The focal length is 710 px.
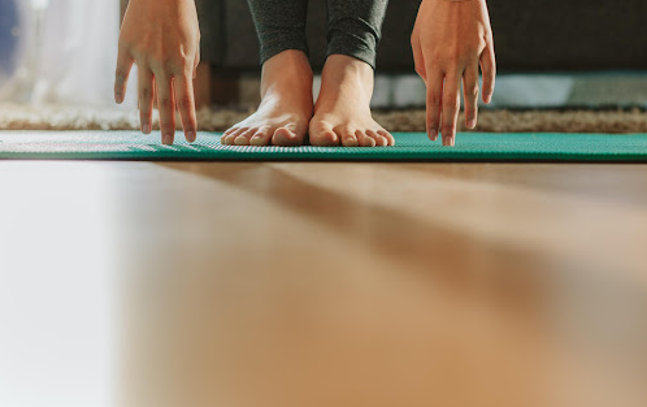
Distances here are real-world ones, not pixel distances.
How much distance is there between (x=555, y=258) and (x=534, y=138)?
0.72 metres

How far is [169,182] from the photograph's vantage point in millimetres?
579

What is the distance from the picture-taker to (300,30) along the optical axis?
1.02 meters

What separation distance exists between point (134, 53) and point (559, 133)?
2.40 ft

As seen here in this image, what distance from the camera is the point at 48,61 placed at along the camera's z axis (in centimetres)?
235

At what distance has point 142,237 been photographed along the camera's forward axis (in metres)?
0.37

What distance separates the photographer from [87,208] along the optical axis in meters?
0.45

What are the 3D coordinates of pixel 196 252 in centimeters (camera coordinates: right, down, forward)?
(-6, 2, 33)

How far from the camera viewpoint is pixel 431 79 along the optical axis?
0.74 m

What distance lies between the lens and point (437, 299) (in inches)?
10.4

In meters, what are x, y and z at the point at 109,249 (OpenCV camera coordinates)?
(-0.10, 0.02, 0.34)

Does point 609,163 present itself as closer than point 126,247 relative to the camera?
No

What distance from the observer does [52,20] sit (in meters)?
2.38

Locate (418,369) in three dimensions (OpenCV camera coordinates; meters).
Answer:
(0.03, 0.05, 0.20)

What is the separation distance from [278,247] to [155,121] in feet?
3.22

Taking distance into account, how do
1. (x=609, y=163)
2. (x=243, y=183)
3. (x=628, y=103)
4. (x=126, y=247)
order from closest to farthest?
(x=126, y=247), (x=243, y=183), (x=609, y=163), (x=628, y=103)

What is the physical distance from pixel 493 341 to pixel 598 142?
80cm

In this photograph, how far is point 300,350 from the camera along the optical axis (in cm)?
22

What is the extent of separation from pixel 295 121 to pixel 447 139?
23cm

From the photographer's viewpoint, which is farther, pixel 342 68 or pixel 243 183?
pixel 342 68

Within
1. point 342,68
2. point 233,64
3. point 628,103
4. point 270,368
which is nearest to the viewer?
point 270,368

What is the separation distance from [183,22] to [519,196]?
39 centimetres

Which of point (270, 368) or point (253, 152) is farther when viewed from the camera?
point (253, 152)
